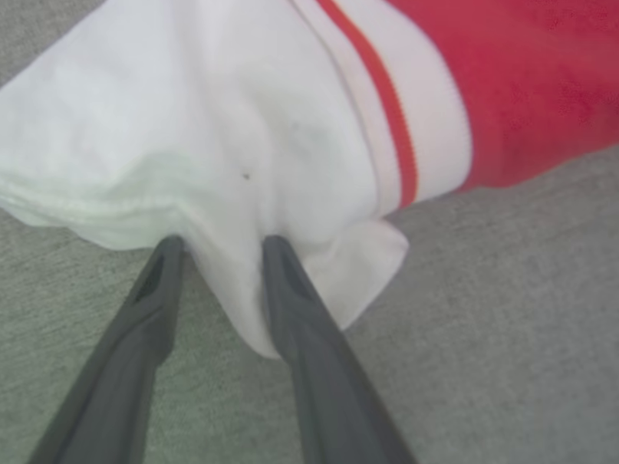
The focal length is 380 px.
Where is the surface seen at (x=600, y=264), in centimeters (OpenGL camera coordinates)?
(8.8, -1.0, -12.9)

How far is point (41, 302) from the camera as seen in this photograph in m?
0.093

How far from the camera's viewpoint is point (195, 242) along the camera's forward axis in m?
0.095

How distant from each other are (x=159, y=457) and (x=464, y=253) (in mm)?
105

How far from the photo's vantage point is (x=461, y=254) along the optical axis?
0.390 ft

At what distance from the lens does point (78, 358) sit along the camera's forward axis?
3.71 inches

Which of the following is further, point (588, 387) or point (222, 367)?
point (588, 387)

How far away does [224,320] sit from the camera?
10.3 cm

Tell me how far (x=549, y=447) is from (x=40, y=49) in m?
0.198

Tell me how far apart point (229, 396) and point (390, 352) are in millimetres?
47

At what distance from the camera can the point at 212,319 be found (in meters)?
0.102

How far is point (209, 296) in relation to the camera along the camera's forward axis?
0.102 m

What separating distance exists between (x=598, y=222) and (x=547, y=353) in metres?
0.044

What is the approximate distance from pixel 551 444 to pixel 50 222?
162 mm

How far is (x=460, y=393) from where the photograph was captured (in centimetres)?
11.8

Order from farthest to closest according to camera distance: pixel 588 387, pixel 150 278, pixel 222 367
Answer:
1. pixel 588 387
2. pixel 222 367
3. pixel 150 278

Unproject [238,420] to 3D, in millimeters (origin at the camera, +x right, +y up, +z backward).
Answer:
(-20, -53, -103)

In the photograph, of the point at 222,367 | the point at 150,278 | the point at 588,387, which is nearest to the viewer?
the point at 150,278

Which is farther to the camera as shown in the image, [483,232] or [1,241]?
[483,232]

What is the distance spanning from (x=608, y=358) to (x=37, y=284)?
0.173m

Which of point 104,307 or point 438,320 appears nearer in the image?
point 104,307

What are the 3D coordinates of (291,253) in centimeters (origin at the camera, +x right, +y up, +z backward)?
(-0.5, -0.5, -9.2)

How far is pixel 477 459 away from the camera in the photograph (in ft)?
0.392
